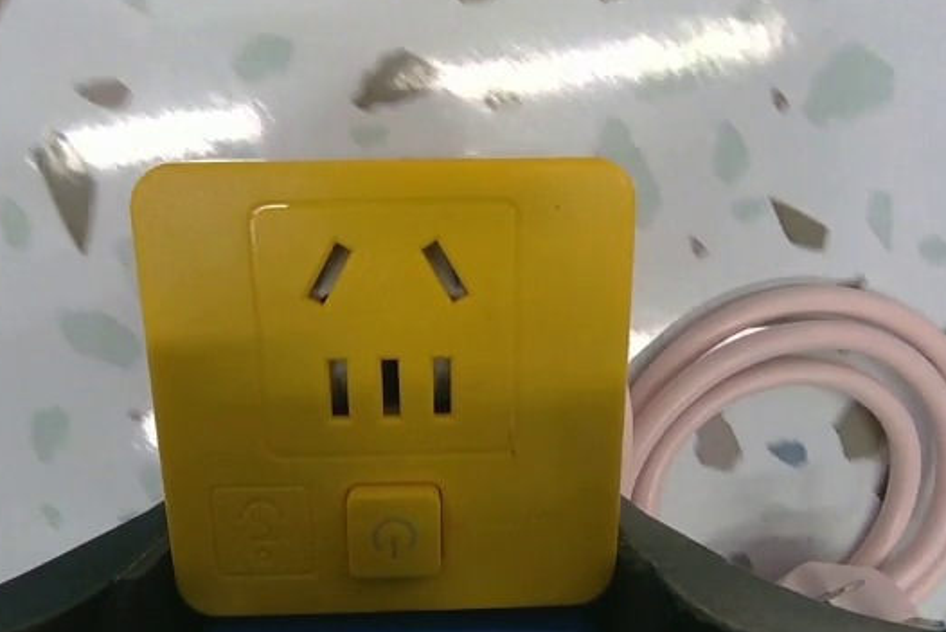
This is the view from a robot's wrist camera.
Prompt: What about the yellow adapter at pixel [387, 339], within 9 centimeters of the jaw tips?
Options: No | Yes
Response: Yes

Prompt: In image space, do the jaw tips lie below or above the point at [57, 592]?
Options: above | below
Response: above

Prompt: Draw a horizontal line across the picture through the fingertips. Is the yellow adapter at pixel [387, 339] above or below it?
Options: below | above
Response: above

